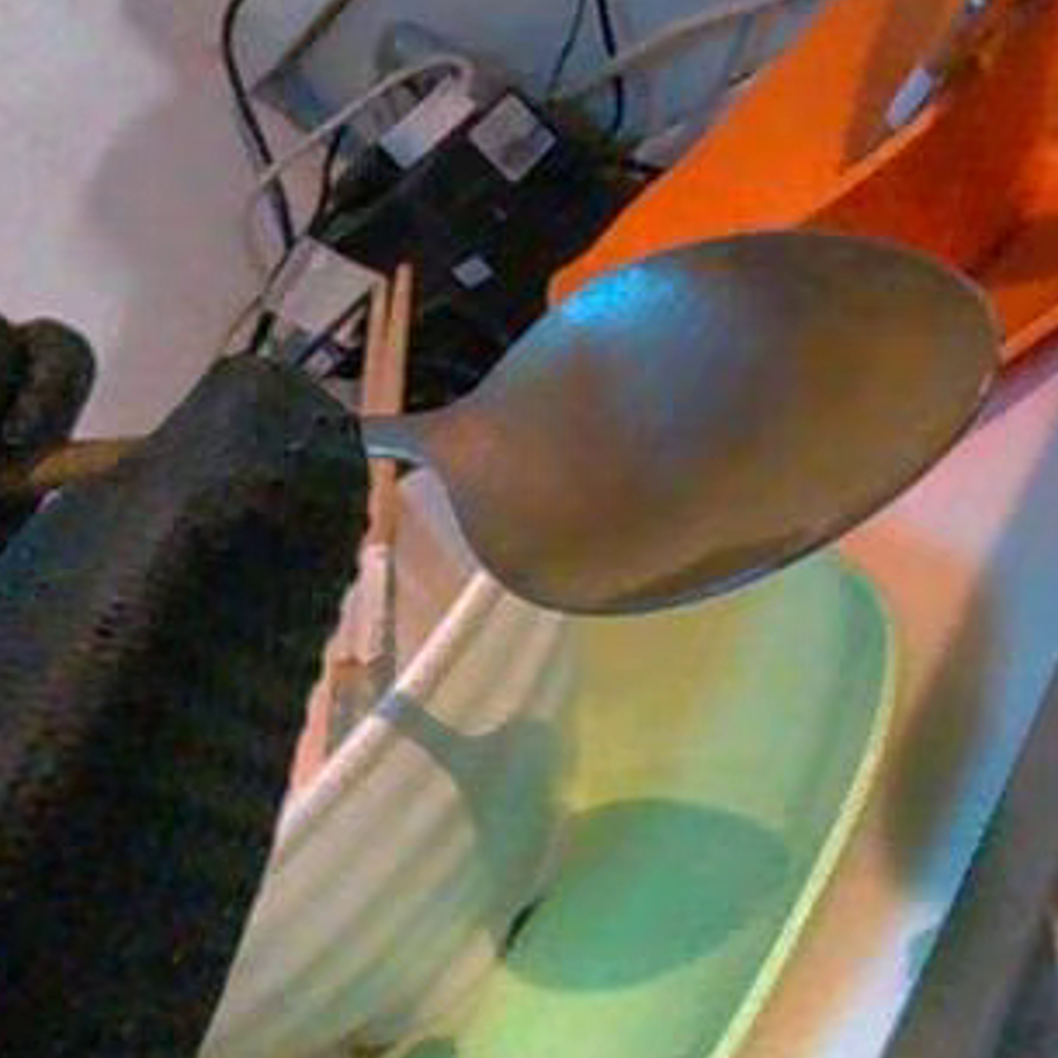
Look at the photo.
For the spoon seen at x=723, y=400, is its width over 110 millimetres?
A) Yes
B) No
B

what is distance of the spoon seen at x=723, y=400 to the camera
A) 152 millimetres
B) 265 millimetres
A

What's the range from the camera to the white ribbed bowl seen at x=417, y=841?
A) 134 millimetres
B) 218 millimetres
B

